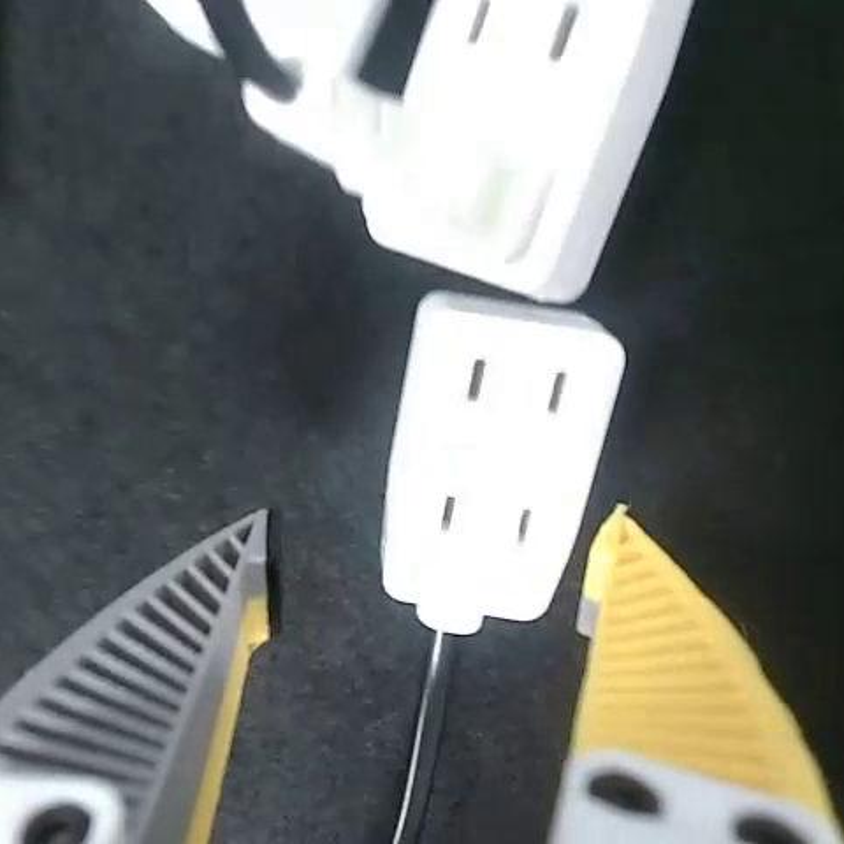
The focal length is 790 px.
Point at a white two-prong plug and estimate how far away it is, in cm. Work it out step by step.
Pixel: (509, 391)
Edge pixels: (393, 451), (590, 487)
Size in the image = √((590 − 393)² + (487 − 451)²) = 200 px
Actual size ≈ 2.9 cm
Depth = focal length × actual size ÷ size in the image = 790 × 2.9 ÷ 200 = 11.5 cm
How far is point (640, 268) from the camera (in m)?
0.121
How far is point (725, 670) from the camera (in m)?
0.093
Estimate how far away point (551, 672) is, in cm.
14.2
